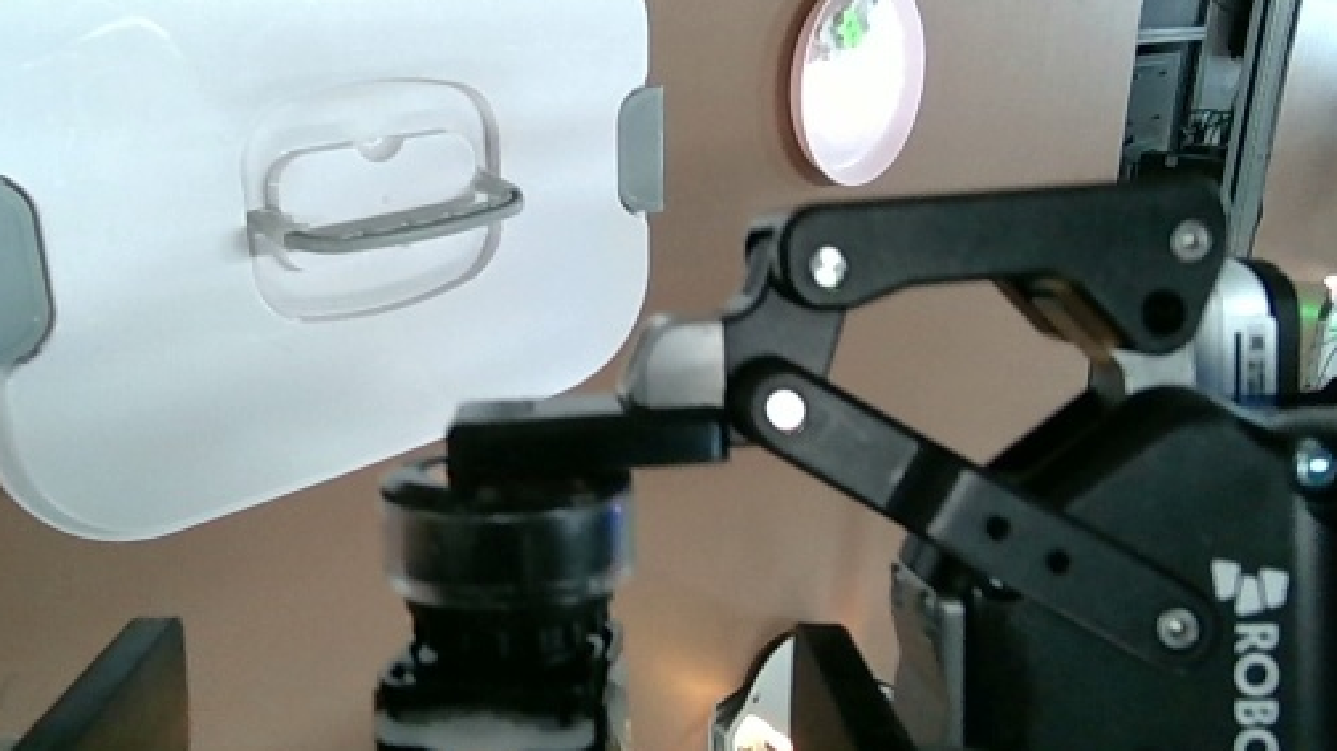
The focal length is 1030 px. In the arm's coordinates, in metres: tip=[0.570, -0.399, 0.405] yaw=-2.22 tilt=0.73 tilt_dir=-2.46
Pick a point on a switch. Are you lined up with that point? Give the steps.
Switch: pixel (497, 707)
Spot straight below the gripper: (487, 678)
Error right in the image ~ -0.004 m
Error up in the image ~ 0.001 m
Image right, in the arm's axes = (cos(yaw), sin(yaw)) = (cos(-2.22), sin(-2.22)) = (-0.605, -0.797)
Image up, in the arm's axes = (-sin(yaw), cos(yaw)) = (0.797, -0.605)
Move = error right * image right + error up * image up = -0.004 * (-0.605, -0.797) + 0.001 * (0.797, -0.605) = (0.003, 0.003) m
Goal = tip + move = (0.570, -0.399) + (0.003, 0.003) = (0.573, -0.396) m
Length of the move = sqrt(0.003**2 + 0.003**2) = 0.004 m
Lined up (within 0.02 m)? 0.004 < 0.02, so yes
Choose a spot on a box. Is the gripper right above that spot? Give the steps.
Box: pixel (229, 70)
Spot straight below the gripper: (487, 678)
Error right in the image ~ 0.077 m (as if seen from straight overhead; perspective puts the point's pixel left of the landing spot)
Error up in the image ~ 0.089 m
Image right, in the arm's axes = (cos(yaw), sin(yaw)) = (cos(-2.22), sin(-2.22)) = (-0.605, -0.797)
Image up, in the arm's axes = (-sin(yaw), cos(yaw)) = (0.797, -0.605)
Move = error right * image right + error up * image up = 0.077 * (-0.605, -0.797) + 0.089 * (0.797, -0.605) = (0.024, -0.115) m
Goal = tip + move = (0.570, -0.399) + (0.024, -0.115) = (0.594, -0.514) m
Length of the move = sqrt(0.024**2 + (-0.115)**2) = 0.117 m
Lined up (within 0.02 m)? 0.117 >= 0.02, so no
